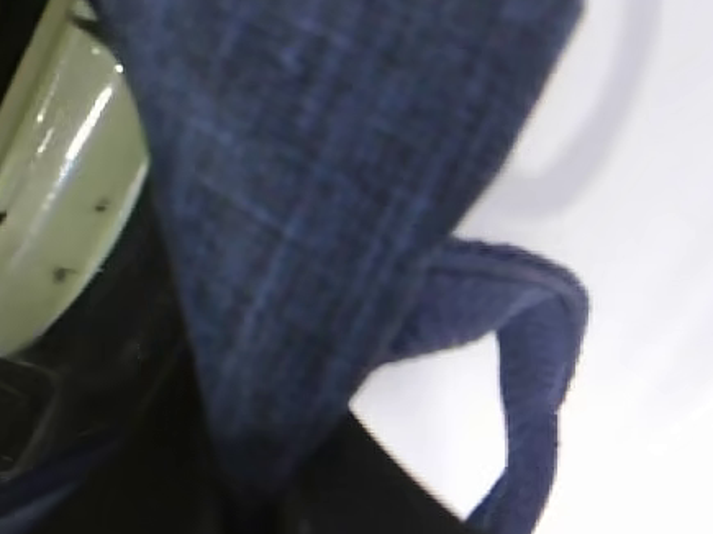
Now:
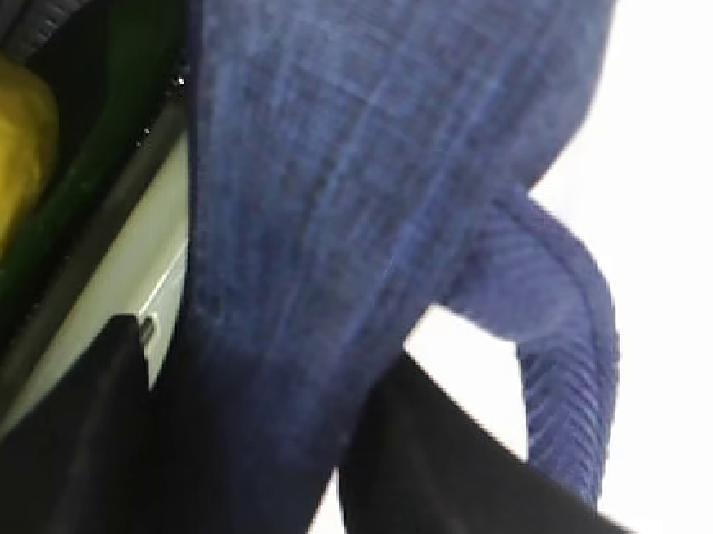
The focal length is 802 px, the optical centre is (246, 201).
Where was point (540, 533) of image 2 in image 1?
on the gripper
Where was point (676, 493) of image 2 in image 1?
out of view
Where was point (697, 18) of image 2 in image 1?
out of view
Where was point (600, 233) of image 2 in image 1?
out of view
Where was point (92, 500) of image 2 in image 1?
on the gripper
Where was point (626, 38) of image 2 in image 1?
out of view
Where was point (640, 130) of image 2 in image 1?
out of view
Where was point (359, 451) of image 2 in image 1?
on the gripper
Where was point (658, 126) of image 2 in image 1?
out of view
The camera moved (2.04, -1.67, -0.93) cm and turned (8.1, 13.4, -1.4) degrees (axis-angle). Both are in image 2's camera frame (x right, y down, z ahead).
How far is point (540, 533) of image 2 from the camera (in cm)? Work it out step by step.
Same point in image 1: it moves with the camera, so can't triangulate
Estimated depth ≈ 6.7 cm
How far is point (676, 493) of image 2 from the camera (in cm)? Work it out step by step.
Same point in image 1: out of view, so can't triangulate
Estimated depth ≈ 28.1 cm
